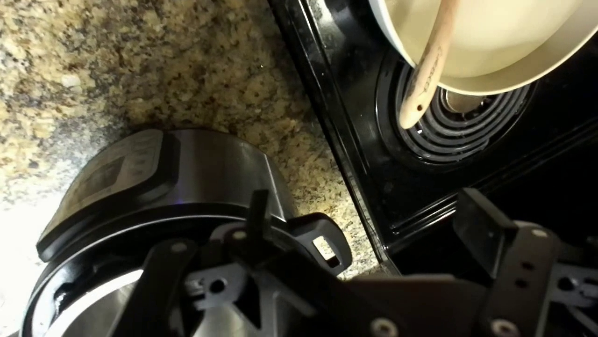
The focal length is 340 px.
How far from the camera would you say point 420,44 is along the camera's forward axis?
338 millimetres

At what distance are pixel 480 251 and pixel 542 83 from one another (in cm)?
40.9

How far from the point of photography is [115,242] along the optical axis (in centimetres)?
22.3

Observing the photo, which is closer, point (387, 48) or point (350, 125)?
point (387, 48)

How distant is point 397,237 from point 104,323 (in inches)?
14.24

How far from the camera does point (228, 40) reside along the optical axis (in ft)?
1.184

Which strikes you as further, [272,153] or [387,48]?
[272,153]

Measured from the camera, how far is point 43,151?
0.363 m

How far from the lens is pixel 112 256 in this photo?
0.729ft

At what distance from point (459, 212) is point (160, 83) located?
32.2 centimetres

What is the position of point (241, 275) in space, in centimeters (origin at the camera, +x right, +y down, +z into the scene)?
(-2.0, 3.6, 11.4)

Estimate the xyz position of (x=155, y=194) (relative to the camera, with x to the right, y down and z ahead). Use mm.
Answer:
(-104, 18, 245)

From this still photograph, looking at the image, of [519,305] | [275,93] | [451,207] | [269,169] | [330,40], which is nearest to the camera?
[519,305]

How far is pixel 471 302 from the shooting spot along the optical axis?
0.286ft

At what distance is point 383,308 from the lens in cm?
7.6

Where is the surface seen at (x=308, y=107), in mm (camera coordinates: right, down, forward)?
(9, -76, 423)

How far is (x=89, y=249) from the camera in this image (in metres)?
0.222

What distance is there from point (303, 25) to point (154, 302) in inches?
11.28

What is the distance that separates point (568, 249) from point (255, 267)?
0.105 metres

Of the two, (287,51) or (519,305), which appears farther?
(287,51)

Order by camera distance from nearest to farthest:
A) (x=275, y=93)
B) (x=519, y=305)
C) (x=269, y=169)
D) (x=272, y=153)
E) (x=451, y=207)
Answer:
(x=519, y=305) < (x=269, y=169) < (x=275, y=93) < (x=272, y=153) < (x=451, y=207)

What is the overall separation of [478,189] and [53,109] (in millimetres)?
530

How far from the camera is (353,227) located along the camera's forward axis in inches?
21.39
